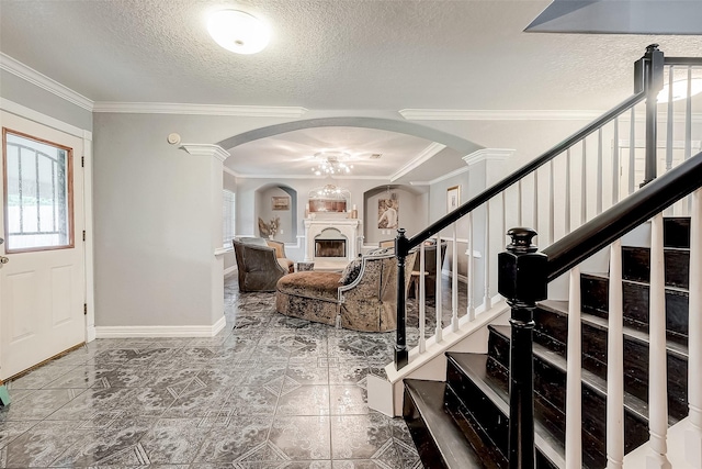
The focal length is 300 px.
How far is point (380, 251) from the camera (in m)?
3.553
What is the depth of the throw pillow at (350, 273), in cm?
339.8
